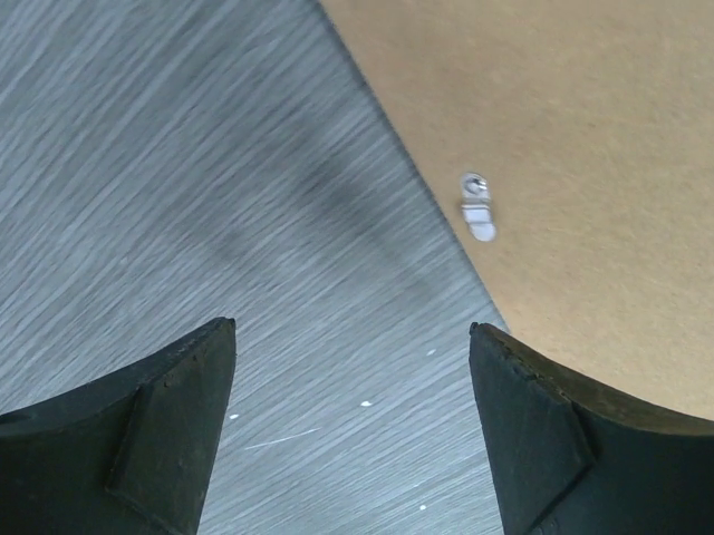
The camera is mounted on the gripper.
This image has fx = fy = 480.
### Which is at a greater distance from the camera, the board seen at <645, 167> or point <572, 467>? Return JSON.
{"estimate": "board seen at <645, 167>"}

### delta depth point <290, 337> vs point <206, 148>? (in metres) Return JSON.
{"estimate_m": 0.034}

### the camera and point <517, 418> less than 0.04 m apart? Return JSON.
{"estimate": false}

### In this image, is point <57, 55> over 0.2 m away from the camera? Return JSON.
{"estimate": false}

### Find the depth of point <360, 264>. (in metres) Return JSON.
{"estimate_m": 0.165}

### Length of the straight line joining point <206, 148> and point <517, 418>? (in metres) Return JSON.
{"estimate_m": 0.114}

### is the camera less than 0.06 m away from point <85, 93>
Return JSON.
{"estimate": false}

